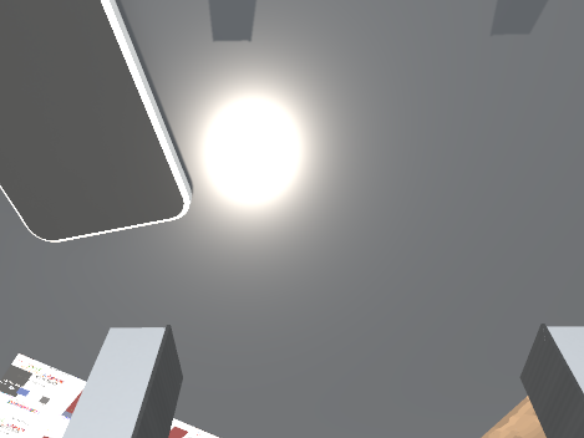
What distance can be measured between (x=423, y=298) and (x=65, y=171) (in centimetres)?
17.0

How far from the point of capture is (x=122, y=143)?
0.590ft

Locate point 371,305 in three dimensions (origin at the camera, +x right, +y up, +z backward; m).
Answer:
(0.040, -0.043, -0.236)

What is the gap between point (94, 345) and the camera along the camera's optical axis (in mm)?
254

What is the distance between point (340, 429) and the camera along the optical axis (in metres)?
0.29

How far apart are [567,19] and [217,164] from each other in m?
0.14

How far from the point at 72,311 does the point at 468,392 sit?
0.726ft

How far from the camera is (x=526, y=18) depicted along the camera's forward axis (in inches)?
6.36

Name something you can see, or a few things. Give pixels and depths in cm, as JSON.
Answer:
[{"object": "phone", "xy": [51, 107], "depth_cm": 17.2}]

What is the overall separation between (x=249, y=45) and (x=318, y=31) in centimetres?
2.4

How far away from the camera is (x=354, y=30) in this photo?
164 millimetres

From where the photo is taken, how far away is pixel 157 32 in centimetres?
16.5

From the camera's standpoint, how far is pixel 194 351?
256 millimetres

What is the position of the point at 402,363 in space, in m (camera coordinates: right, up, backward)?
(0.061, -0.079, -0.261)

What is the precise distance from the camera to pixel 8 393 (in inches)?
10.91
